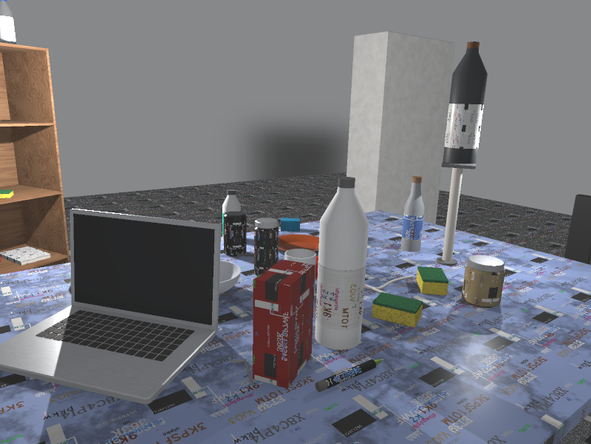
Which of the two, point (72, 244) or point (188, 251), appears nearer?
point (188, 251)

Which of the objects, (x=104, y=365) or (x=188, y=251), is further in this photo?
(x=188, y=251)

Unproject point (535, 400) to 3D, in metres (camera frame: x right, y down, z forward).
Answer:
(0.373, 0.277, 0.700)

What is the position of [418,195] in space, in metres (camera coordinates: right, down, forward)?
(0.375, -0.080, 1.375)

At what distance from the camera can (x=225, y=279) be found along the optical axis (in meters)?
1.111

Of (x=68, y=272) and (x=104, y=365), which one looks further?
(x=68, y=272)

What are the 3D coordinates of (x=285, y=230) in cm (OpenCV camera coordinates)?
(-3.5, 3.0, 159.2)

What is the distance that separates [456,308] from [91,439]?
766mm

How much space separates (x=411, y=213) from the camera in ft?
4.522

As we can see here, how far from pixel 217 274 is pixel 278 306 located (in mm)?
205

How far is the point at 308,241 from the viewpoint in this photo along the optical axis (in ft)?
4.782

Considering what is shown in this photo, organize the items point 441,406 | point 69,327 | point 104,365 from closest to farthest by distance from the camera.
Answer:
point 441,406
point 104,365
point 69,327

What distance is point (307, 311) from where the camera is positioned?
755 mm

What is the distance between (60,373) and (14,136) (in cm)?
186.8

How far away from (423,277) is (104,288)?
0.722 m

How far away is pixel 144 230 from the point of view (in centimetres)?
87.9

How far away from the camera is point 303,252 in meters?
1.090

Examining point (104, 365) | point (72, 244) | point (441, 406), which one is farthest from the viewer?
point (72, 244)

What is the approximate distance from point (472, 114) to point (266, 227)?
615mm

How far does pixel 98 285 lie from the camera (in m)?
0.926

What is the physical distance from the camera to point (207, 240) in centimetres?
84.4

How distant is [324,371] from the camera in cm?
76.0

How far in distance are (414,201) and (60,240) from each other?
1703 millimetres
